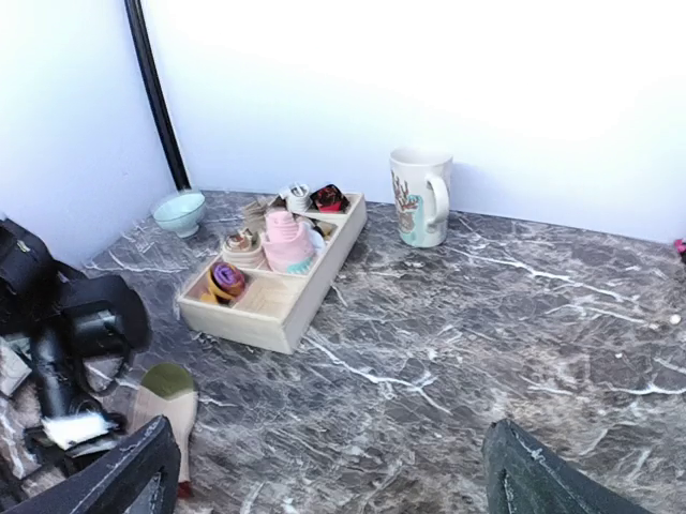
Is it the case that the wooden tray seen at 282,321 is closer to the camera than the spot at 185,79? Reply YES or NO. YES
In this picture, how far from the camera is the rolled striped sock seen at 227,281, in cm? 41.2 cm
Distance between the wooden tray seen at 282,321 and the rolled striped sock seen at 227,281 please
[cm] 8.3 cm
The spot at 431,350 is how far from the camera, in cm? 38.9 cm
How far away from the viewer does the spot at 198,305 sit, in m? 0.426 m
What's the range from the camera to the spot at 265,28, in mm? 607 mm
